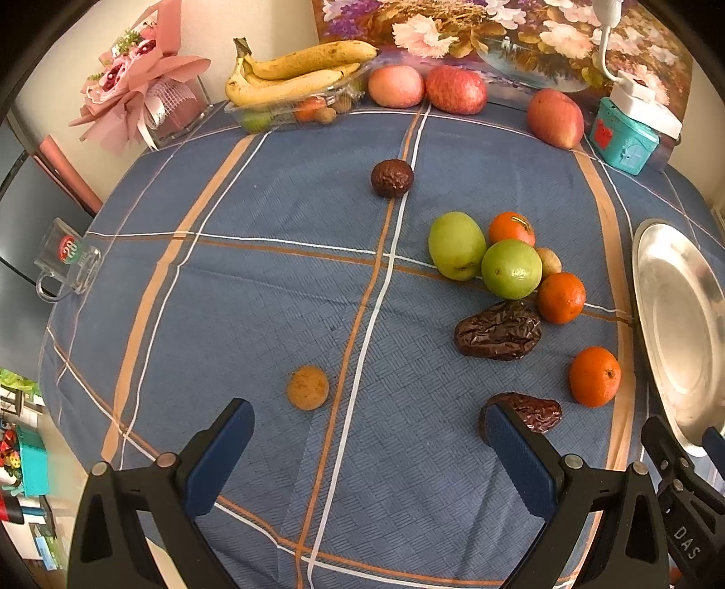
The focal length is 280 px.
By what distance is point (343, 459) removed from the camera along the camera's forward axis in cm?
15.0

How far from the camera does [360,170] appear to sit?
232 mm

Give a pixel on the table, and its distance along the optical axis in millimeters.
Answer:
(254, 290), 199 millimeters

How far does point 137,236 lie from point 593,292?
1.627ft

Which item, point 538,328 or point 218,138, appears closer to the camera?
point 538,328

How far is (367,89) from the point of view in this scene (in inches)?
10.63

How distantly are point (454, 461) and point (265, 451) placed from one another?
0.12m

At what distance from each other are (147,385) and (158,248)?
155mm

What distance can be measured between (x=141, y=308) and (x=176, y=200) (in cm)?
15.1

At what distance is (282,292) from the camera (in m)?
0.20

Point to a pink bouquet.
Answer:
(136,95)

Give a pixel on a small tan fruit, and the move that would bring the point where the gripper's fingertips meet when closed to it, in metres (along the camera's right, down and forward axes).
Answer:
[308, 388], offset (-0.032, 0.004, 0.020)

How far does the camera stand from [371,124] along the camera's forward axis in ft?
0.85

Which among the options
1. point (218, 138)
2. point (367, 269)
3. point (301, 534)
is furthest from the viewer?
point (218, 138)

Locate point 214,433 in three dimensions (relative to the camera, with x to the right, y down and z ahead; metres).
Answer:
(-0.049, 0.037, 0.075)

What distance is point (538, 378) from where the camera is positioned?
0.494 ft

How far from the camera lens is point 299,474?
14.8 centimetres

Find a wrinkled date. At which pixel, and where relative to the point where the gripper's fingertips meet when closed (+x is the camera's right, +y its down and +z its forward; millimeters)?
(530, 412), offset (87, 16, -7)

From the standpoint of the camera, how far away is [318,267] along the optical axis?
7.82 inches

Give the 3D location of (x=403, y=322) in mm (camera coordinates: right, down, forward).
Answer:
(23, 3, 176)
